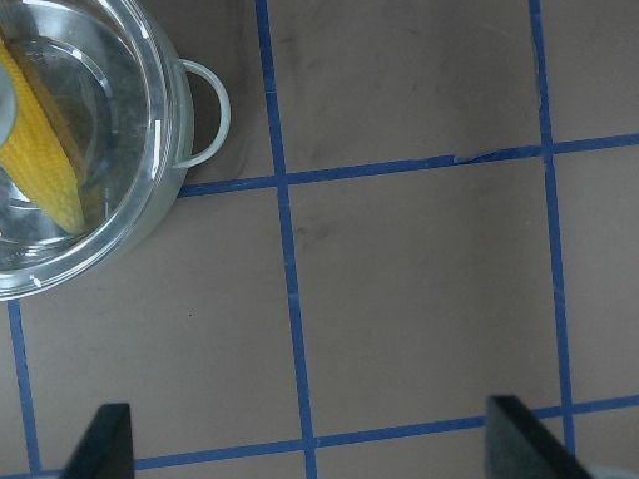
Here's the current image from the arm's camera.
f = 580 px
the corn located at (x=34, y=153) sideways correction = 17.0cm left.
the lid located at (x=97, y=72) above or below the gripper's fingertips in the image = Above.
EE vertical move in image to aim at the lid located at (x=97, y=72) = Up.
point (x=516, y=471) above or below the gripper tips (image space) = Below.
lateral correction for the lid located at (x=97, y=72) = Left.
